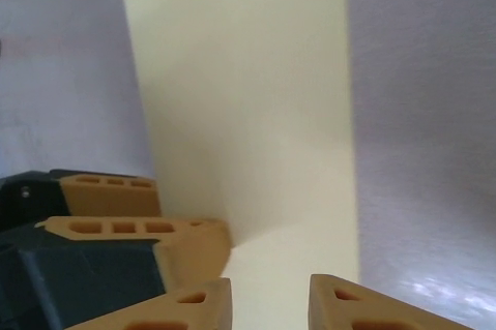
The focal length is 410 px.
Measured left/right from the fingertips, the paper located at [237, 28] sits 1.3cm left.
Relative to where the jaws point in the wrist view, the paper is 4.5cm up.
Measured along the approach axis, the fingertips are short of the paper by 7.9cm.
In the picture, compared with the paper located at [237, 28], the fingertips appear lower.
